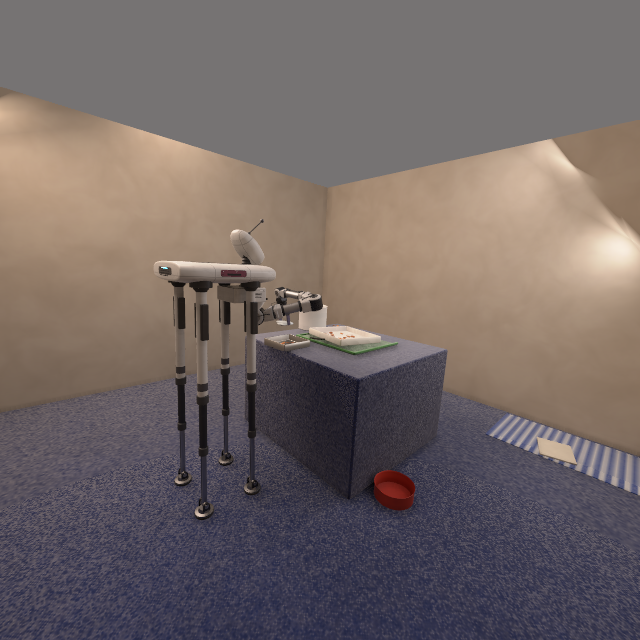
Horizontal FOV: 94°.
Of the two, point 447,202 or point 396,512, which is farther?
point 447,202

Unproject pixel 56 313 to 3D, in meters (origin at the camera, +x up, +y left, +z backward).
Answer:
(0.057, 2.300, -2.619)

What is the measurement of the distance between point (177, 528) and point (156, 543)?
10.4 centimetres

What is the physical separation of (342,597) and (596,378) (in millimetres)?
2608

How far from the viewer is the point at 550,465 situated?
7.085ft

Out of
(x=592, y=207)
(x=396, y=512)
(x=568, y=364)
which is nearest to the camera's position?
(x=396, y=512)

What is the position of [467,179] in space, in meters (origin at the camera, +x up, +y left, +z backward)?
(1.440, -1.512, -3.075)

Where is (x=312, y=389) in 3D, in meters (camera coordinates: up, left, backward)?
(-0.435, 0.047, -1.879)

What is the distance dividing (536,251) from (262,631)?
3.214 metres

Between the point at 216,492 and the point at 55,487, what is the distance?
91.3 centimetres

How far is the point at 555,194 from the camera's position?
8.445 feet

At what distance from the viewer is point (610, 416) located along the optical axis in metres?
2.435

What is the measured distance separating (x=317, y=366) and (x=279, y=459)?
0.766 meters

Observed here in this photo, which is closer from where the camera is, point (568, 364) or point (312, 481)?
point (312, 481)

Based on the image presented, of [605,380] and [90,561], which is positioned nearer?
[90,561]

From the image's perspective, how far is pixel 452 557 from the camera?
1.418 meters

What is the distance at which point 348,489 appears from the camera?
1.720m

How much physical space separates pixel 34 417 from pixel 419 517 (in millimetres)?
2979

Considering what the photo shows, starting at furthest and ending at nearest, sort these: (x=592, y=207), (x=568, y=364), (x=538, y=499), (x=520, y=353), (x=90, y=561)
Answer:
(x=520, y=353) → (x=568, y=364) → (x=592, y=207) → (x=538, y=499) → (x=90, y=561)

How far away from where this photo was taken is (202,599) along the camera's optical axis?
3.894 feet

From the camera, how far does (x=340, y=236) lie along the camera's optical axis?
14.422ft

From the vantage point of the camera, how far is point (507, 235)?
9.374 feet

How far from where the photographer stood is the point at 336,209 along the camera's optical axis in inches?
173.62
